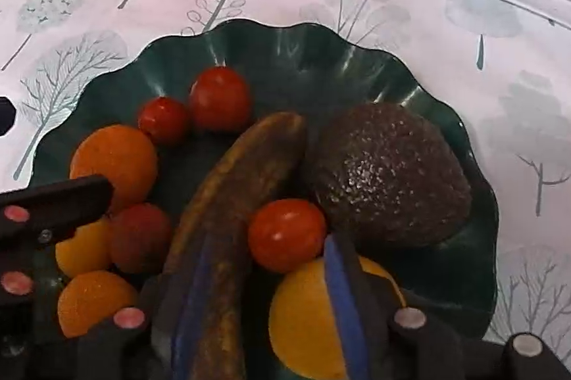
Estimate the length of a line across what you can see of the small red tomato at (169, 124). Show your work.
Physical span ≈ 2.8 cm
Edges: (146, 102), (184, 138)
Span in the image = √((184 - 146)² + (138 - 102)²) = 52 px
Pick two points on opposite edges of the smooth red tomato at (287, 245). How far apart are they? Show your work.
Physical span ≈ 2.8 cm
Edges: (287, 199), (287, 271)
Span in the image = 271 - 199 = 72 px
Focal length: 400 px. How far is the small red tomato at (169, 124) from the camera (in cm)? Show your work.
Depth = focal length × physical span / span in the image = 400 × 2.8 / 52 = 21.5 cm
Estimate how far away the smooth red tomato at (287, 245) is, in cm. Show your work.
Depth = focal length × physical span / span in the image = 400 × 2.8 / 72 = 15.6 cm
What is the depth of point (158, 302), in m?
0.085
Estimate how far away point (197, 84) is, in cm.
20.6
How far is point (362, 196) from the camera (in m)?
0.145
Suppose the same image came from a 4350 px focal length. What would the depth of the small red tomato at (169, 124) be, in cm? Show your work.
Depth = focal length × physical span / span in the image = 4350 × 2.8 / 52 = 234.2 cm
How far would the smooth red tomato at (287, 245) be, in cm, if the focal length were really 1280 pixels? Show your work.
Depth = focal length × physical span / span in the image = 1280 × 2.8 / 72 = 49.8 cm
